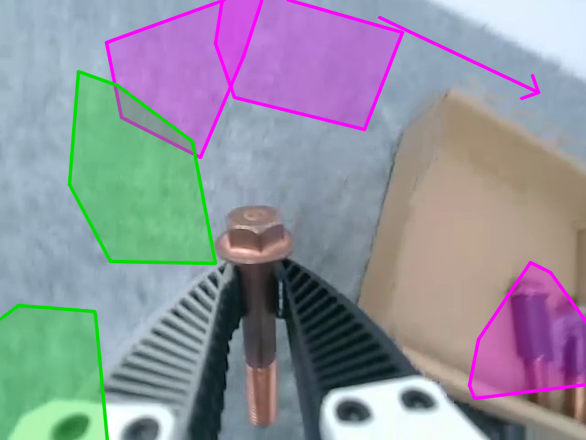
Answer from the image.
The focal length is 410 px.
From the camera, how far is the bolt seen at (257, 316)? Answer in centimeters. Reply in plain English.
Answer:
Looking through the camera, the bolt seen at (257, 316) is about 12.9 cm away.
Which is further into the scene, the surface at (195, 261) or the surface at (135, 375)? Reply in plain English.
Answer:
Between the surface at (195, 261) and the surface at (135, 375), the one lying at greater depth is the surface at (195, 261).
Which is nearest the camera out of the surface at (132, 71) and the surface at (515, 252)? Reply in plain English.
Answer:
Between the surface at (132, 71) and the surface at (515, 252), the one closer to the camera is the surface at (132, 71).
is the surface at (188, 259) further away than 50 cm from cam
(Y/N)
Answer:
N
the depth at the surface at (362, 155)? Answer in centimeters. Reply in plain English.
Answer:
Along the camera's viewing axis, the surface at (362, 155) is 26.4 cm out.
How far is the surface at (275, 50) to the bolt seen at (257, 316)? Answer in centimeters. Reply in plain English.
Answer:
The segment joining the surface at (275, 50) and the bolt seen at (257, 316) has a length of 19.4 cm.
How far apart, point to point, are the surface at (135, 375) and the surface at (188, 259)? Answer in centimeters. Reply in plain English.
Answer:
The segment joining the surface at (135, 375) and the surface at (188, 259) has a length of 11.6 cm.
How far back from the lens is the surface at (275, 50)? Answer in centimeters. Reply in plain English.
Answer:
The camera is separated from the surface at (275, 50) by 26.4 cm.
